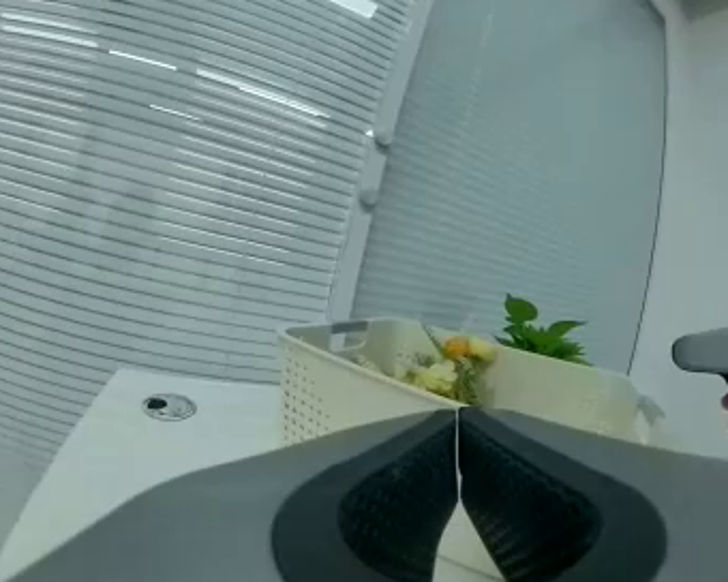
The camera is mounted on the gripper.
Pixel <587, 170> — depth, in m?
approx. 0.707 m

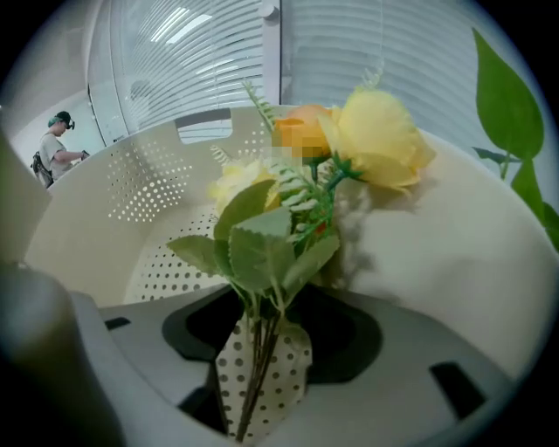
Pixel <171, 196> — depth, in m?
approx. 0.183 m

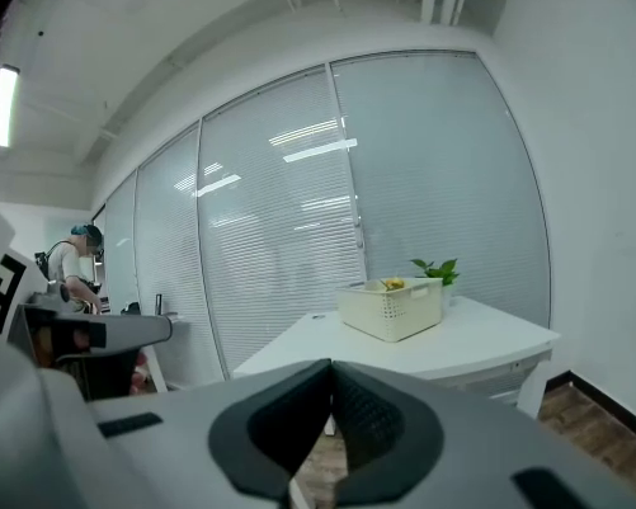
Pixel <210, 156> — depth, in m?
approx. 1.292 m

